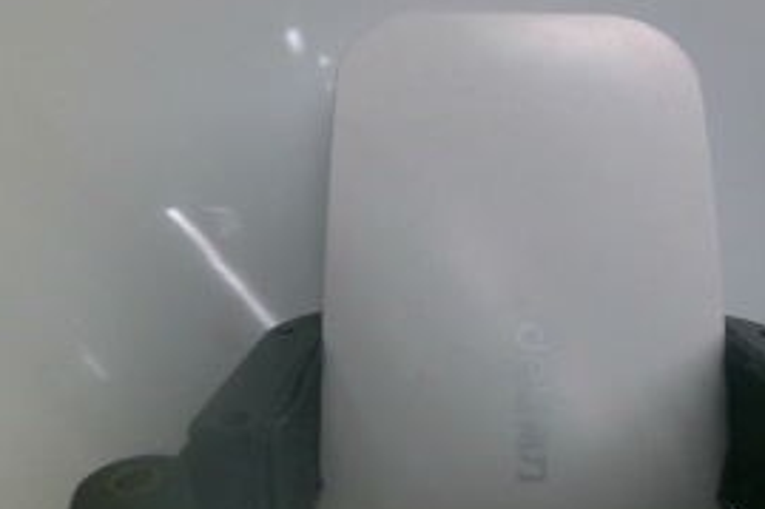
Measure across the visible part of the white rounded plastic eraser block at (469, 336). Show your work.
Real size ≈ 5.7 cm
Edges: (325, 336), (720, 336)
Size in pixels = 720 − 325 = 395 px
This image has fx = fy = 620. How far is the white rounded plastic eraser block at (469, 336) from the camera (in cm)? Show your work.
Depth = focal length × real size / size in pixels = 620 × 5.7 / 395 = 8.9 cm
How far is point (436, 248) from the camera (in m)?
0.089
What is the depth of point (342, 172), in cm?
9.2
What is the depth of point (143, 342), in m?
0.121
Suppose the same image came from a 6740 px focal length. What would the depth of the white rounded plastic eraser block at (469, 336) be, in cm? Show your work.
Depth = focal length × real size / size in pixels = 6740 × 5.7 / 395 = 97.3 cm
